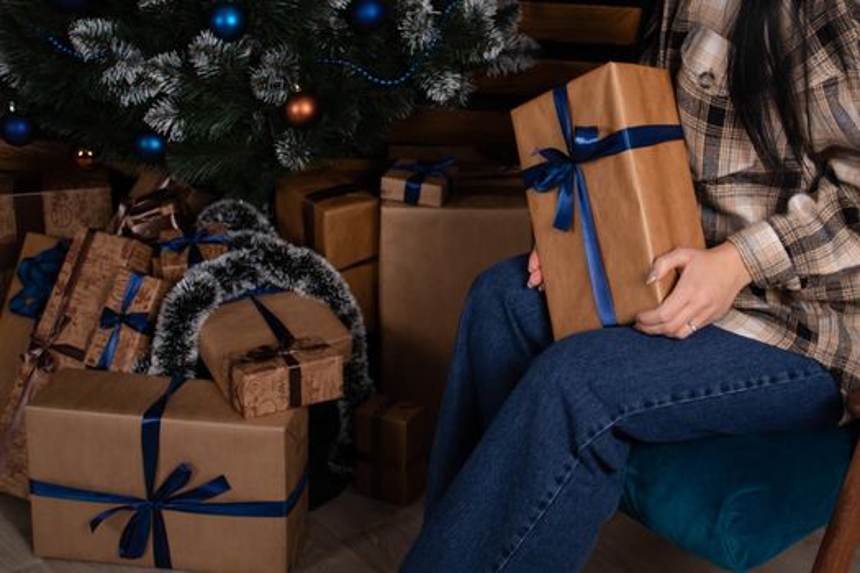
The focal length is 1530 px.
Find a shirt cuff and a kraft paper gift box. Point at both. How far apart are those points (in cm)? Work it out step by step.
Shirt cuff: at (764, 254), depth ≈ 188.6 cm
Kraft paper gift box: at (611, 192), depth ≈ 193.8 cm
Difference across the image ≈ 19.9 cm
Depth difference = 193.8 - 188.6 = 5.2 cm
Straight-line distance = sqrt(difference across the image^2 + depth difference^2) = sqrt(19.9^2 + 5.2^2) = 20.6 cm
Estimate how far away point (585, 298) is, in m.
1.989
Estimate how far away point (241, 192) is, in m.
2.828
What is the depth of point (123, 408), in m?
2.364
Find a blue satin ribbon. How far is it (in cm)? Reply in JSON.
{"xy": [574, 180], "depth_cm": 199.7}
